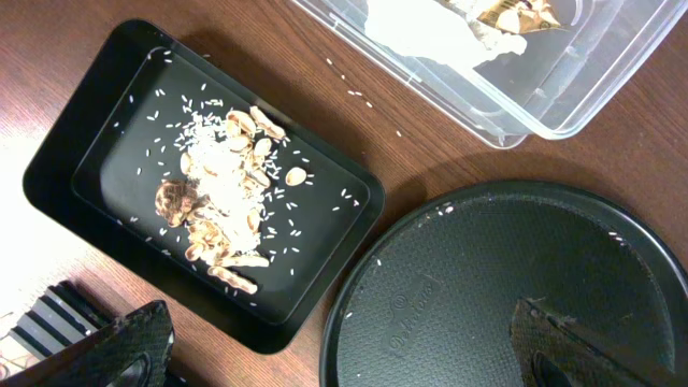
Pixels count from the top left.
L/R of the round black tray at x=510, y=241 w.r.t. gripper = Right.
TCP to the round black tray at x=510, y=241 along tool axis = 0.211 m.
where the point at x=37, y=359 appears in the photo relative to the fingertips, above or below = Below.
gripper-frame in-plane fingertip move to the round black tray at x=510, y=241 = 0.159 m to the right and 0.116 m down.
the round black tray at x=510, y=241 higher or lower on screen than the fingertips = Higher.
